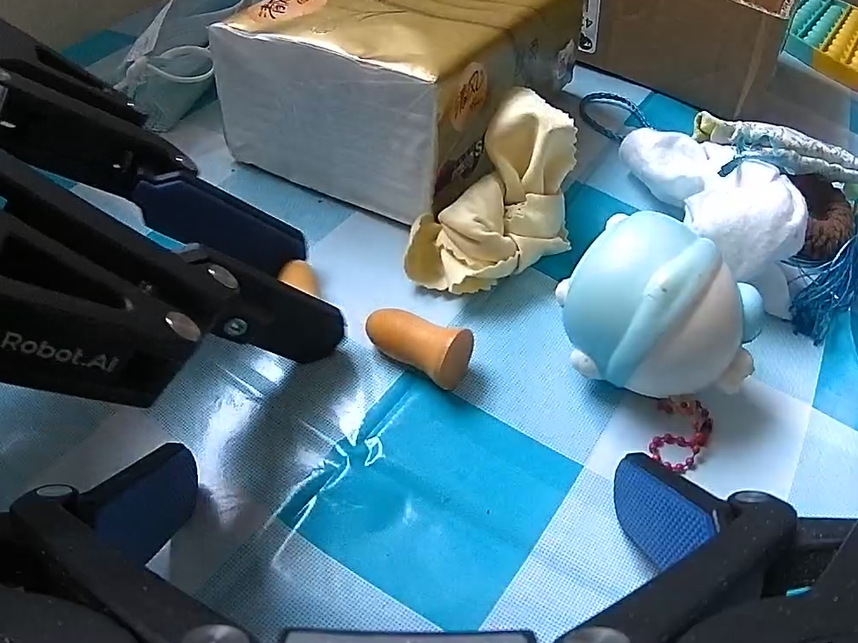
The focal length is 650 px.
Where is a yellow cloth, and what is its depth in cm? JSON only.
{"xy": [504, 222], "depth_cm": 19.5}
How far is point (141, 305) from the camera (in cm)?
10.9
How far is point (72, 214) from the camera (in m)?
0.11
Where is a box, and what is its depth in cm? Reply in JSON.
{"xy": [688, 14], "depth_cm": 26.2}
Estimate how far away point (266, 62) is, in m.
0.21
